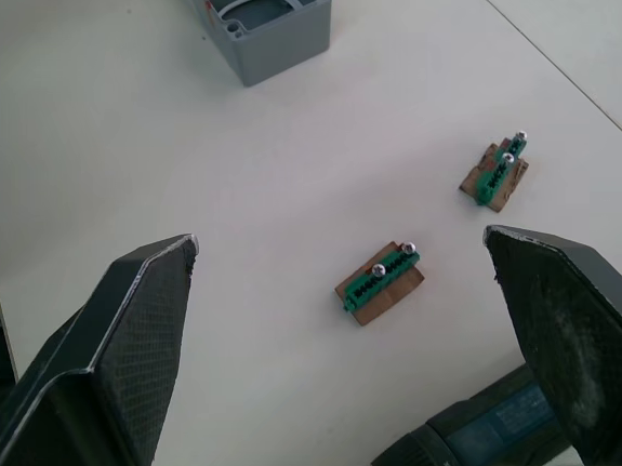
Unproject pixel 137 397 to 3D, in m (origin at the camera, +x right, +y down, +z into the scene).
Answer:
(-0.028, 0.027, 0.069)

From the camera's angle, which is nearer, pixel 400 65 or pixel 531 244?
pixel 531 244

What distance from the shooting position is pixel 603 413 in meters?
0.065

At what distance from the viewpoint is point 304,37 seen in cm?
27.6

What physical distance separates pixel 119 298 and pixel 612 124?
308 mm

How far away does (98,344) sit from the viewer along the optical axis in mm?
61

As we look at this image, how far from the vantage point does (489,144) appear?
26.5 cm

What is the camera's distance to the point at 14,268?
0.840ft

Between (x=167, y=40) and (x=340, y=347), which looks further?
(x=167, y=40)

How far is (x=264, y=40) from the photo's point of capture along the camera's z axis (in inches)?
10.26

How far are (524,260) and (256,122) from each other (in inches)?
8.97

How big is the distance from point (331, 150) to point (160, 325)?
8.26 inches

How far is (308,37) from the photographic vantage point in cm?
27.8

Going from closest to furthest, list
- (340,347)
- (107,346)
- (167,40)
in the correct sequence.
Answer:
(107,346), (340,347), (167,40)

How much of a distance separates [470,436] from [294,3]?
0.295 metres

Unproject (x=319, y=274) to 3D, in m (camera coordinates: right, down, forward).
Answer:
(0.005, 0.023, 0.239)

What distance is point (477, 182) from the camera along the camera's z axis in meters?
0.245

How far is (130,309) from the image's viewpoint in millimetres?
67

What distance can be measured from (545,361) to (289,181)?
203mm

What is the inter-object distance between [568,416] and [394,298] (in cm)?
15.1

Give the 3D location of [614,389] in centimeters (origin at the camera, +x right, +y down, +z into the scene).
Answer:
(4.5, 2.3, 6.3)

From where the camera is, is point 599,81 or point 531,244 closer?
point 531,244

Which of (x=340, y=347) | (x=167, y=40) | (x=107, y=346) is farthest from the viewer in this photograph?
(x=167, y=40)
